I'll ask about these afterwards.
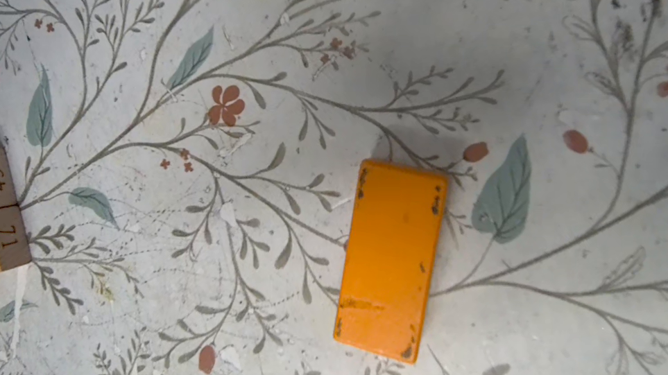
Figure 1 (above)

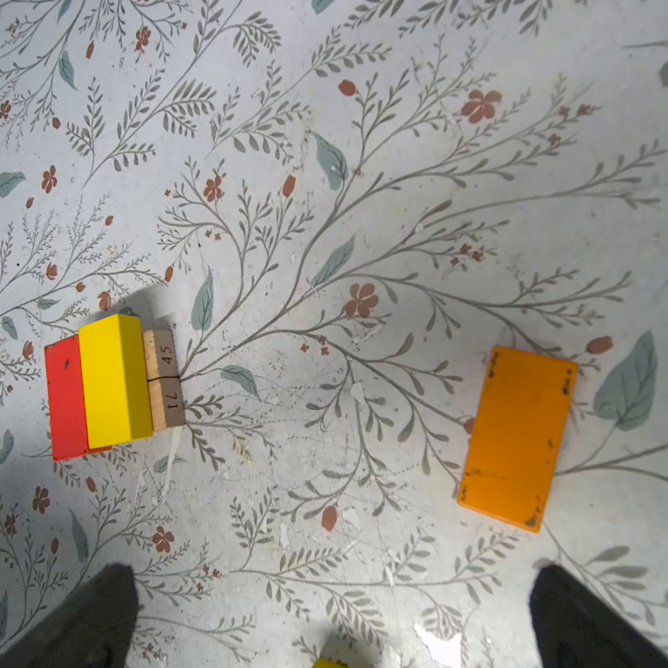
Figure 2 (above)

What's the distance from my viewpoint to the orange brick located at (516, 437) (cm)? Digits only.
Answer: 14.6
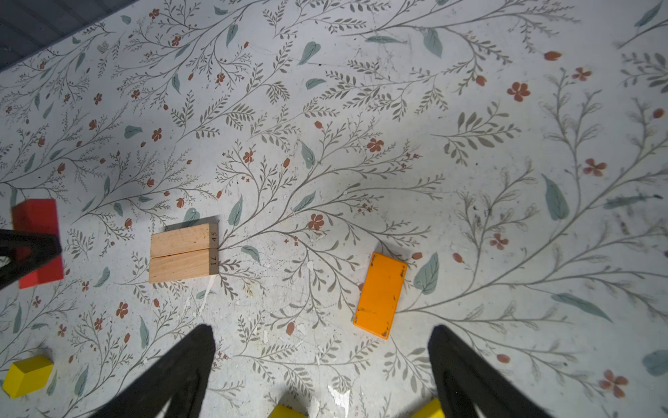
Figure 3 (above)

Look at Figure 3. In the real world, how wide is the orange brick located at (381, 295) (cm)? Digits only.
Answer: 2.9
